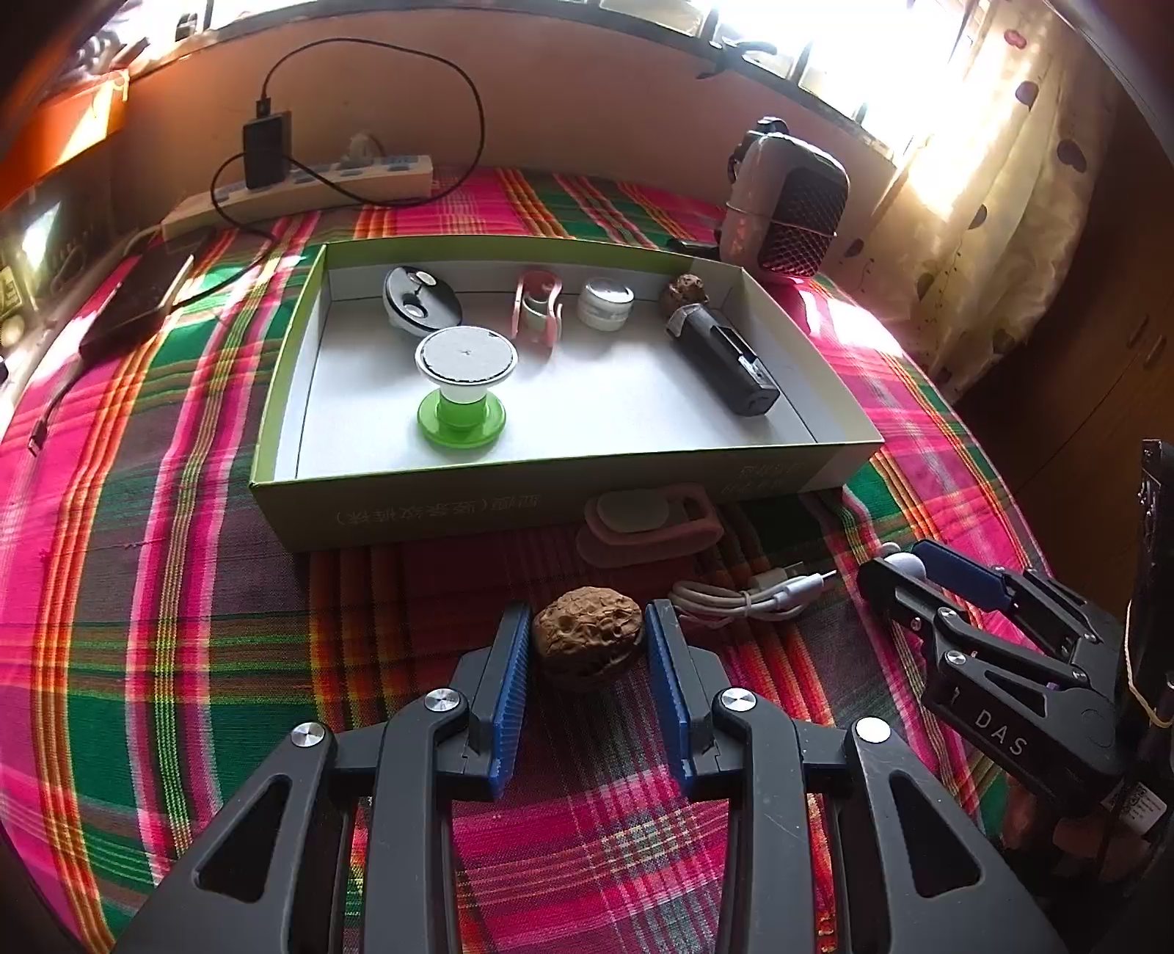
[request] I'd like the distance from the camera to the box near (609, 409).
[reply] 188 millimetres
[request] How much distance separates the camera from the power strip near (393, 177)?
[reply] 274 millimetres
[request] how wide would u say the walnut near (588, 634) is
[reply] 28 millimetres
